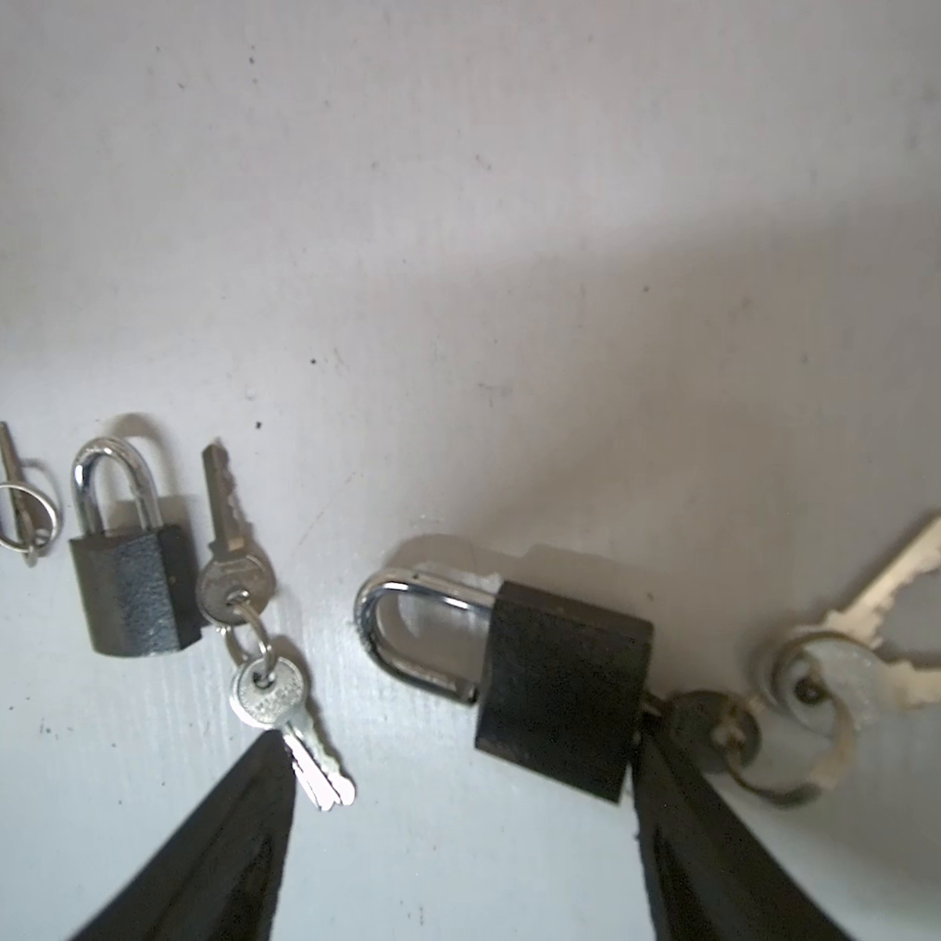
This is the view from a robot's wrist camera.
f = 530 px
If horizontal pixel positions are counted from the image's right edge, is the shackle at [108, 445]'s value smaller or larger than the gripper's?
larger
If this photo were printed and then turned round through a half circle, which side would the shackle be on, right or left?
right
